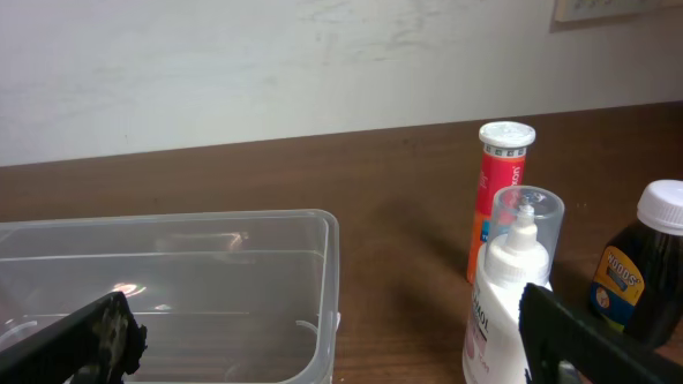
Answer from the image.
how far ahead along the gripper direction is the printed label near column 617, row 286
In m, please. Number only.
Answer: 0.122
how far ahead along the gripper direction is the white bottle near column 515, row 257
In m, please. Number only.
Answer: 0.079
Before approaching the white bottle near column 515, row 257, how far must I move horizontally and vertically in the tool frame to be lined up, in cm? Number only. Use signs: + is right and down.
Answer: [10.1, 4.2]
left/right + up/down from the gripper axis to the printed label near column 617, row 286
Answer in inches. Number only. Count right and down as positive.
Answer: [8.0, 3.9]
